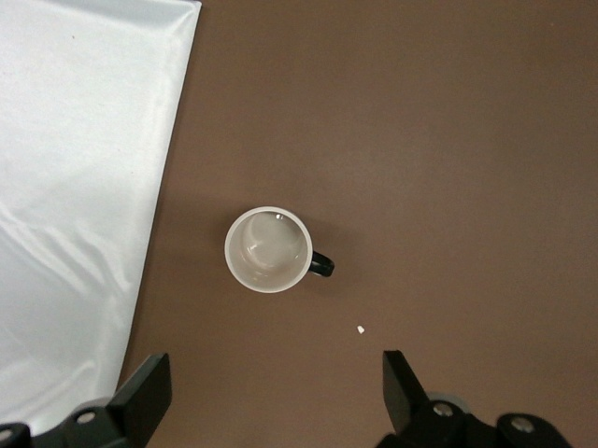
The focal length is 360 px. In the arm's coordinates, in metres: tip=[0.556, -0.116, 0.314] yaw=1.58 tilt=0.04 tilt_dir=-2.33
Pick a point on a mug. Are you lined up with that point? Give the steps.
Mug: at (271, 254)
Spot straight below the gripper: (297, 249)
Offset right in the picture ≈ -0.034 m
Offset up in the picture ≈ -0.006 m
Picture right, in the arm's axes = (cos(yaw), sin(yaw)) = (cos(1.58), sin(1.58)) = (-0.009, 1.000)
Picture up, in the arm's axes = (-sin(yaw), cos(yaw)) = (-1.000, -0.009)
Move = offset right · picture right + offset up · picture up = -0.034 · (-0.009, 1.000) + (-0.006) · (-1.000, -0.009) = (0.006, -0.034) m
Goal = tip + move = (0.556, -0.116) + (0.006, -0.034) = (0.562, -0.150) m
Length of the move = √(0.006² + (-0.034)²) = 0.035 m
Lined up (within 0.02 m)? 0.035 ≥ 0.02, so no
